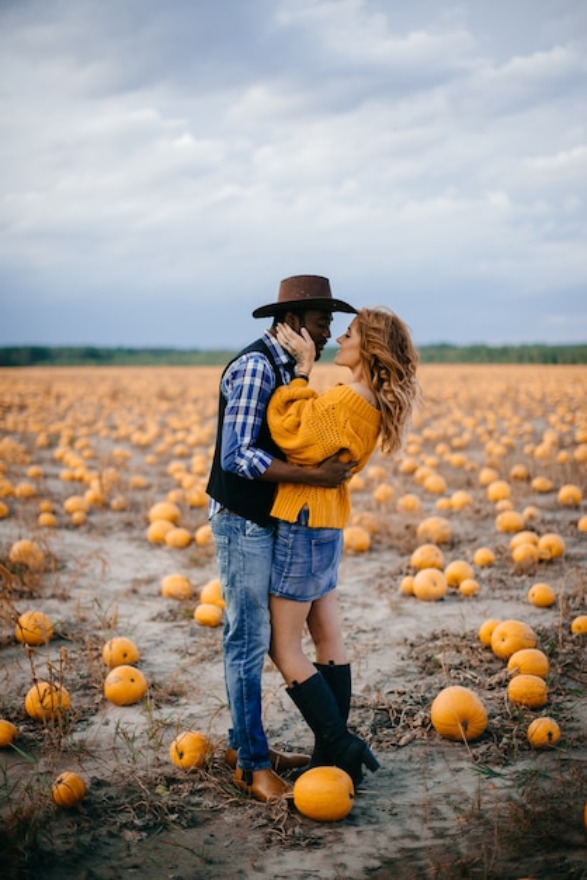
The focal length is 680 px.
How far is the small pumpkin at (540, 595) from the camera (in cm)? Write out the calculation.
Edges: (527, 596), (555, 596)
Physical size ~ 22.8 cm
Size in the image = 555 - 527 = 28 px
Depth = focal length * physical size / size in the image = 680 * 22.8 / 28 = 553.7 cm
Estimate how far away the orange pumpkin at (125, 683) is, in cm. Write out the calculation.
Edges: (103, 686), (148, 686)
Physical size ~ 27.8 cm
Size in the image = 148 - 103 = 45 px
Depth = focal length * physical size / size in the image = 680 * 27.8 / 45 = 420.1 cm
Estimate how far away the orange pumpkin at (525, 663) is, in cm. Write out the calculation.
Edges: (506, 665), (549, 664)
Physical size ~ 26.4 cm
Size in the image = sqrt((549 - 506)**2 + (665 - 664)**2) = 43 px
Depth = focal length * physical size / size in the image = 680 * 26.4 / 43 = 417.5 cm
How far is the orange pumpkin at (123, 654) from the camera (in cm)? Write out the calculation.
Edges: (101, 654), (139, 654)
Physical size ~ 25.9 cm
Size in the image = 139 - 101 = 38 px
Depth = focal length * physical size / size in the image = 680 * 25.9 / 38 = 463.5 cm
